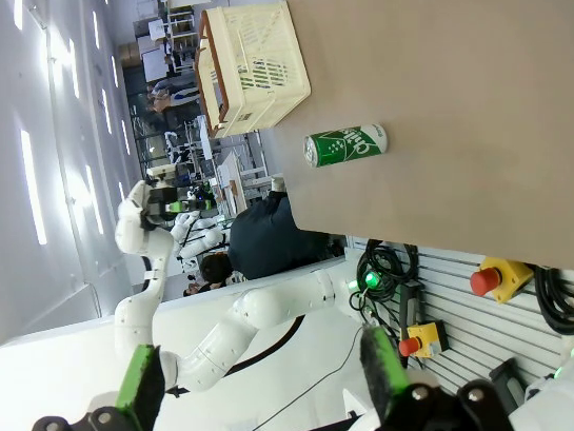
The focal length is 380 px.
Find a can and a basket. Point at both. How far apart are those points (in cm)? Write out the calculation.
Can: at (335, 147), depth: about 57.7 cm
Basket: at (251, 71), depth: about 78.4 cm
Offset across the image: about 27.0 cm
Depth offset = 78.4 - 57.7 = 20.7 cm
Straight-line distance = sqrt(offset across the image^2 + depth offset^2) = sqrt(27.0^2 + 20.7^2) = 34.0 cm
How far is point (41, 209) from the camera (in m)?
3.253
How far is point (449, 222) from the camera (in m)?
0.495
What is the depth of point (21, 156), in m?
2.935
